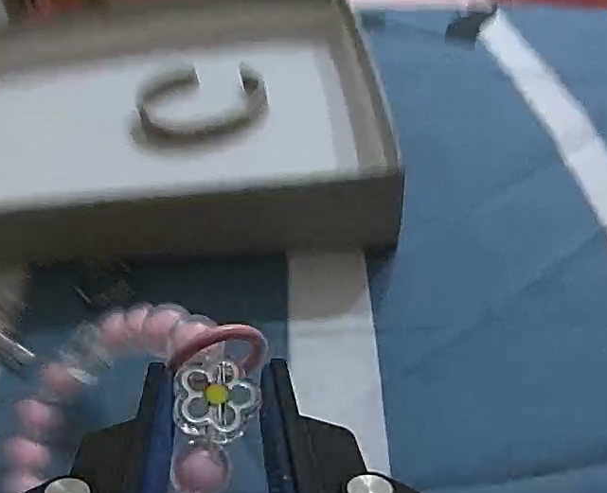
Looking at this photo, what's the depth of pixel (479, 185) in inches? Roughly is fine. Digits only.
9
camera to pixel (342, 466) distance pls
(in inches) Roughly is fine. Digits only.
4
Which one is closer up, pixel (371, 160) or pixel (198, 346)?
pixel (198, 346)
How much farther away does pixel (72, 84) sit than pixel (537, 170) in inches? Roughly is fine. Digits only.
3
